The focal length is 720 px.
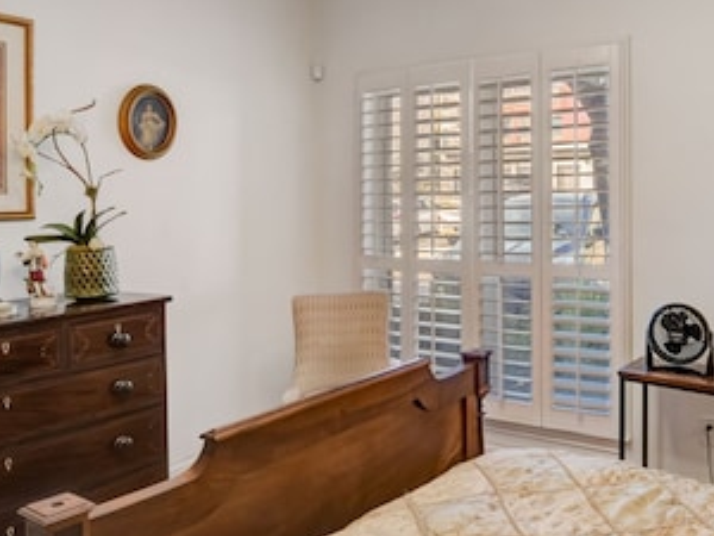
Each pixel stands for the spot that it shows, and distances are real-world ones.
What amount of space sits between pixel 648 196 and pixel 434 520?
1979 millimetres

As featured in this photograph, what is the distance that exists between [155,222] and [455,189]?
4.73 ft

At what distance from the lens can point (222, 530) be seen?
1.60 meters

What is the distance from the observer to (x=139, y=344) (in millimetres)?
2897

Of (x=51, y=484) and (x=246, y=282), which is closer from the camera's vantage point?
(x=51, y=484)

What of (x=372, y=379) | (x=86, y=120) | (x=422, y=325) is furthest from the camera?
(x=422, y=325)

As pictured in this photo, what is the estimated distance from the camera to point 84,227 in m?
3.06

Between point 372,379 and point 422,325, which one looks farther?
point 422,325

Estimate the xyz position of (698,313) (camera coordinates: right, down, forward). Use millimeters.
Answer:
(1431, 190, 2890)

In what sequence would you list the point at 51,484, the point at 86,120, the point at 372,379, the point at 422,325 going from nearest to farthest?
the point at 372,379 < the point at 51,484 < the point at 86,120 < the point at 422,325

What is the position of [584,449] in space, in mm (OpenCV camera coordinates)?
(1072, 838, 3362)

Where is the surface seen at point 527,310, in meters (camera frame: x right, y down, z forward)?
(0.83, 0.20, 3.46)

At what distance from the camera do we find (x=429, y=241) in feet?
12.4

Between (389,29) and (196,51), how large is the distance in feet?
3.37

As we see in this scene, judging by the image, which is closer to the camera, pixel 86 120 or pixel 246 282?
pixel 86 120

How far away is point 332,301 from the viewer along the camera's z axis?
3527 millimetres

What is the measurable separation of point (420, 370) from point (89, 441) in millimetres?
1304

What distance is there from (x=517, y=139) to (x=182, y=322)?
6.03 feet

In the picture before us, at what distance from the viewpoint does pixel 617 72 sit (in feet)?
10.1

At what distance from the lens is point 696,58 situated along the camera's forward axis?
9.44 ft

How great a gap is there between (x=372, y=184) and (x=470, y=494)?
2415 mm

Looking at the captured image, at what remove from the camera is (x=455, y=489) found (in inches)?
74.1

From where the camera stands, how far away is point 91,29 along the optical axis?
3192mm
